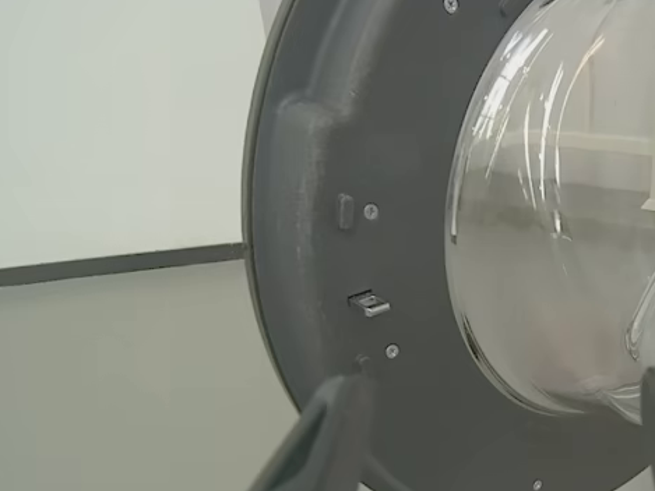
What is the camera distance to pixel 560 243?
0.373 meters

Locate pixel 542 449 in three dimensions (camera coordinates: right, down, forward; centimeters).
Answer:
(14.5, 14.2, 44.6)

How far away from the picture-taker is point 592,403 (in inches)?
16.69

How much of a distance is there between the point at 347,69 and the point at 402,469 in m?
0.222

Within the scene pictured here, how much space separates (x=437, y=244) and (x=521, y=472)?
18.5 centimetres

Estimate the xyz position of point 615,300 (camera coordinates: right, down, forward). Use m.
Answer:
(0.174, 0.033, 0.395)

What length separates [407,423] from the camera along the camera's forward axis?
1.271 feet

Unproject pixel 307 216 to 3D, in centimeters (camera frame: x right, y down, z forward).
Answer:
(-0.7, -1.2, 33.6)

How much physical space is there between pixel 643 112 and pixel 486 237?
127 mm

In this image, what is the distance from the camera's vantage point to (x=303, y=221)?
0.337 metres

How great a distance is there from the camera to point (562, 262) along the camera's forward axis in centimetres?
37.7

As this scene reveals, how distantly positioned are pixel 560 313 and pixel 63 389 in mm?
1196

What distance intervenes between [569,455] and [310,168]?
28.6 cm

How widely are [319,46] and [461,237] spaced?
0.387 feet

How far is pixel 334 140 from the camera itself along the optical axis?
335mm

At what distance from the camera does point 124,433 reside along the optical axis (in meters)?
1.215

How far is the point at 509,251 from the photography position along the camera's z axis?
37.1 cm

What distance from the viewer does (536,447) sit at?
442mm
